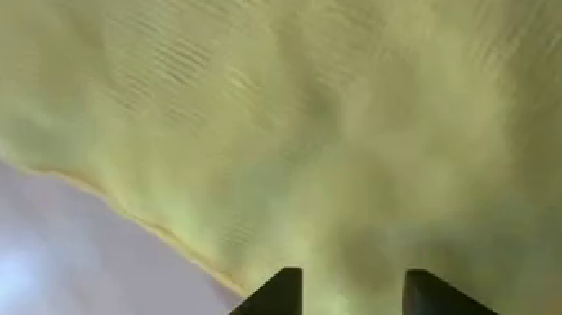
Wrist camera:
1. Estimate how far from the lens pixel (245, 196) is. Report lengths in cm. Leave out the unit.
12.3
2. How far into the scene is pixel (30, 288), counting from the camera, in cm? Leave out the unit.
19.7
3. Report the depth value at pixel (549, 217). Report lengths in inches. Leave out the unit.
3.4
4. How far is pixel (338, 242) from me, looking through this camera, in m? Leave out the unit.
0.113
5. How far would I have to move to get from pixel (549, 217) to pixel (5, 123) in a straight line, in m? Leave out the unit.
0.148
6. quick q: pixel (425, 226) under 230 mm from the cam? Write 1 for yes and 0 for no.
1
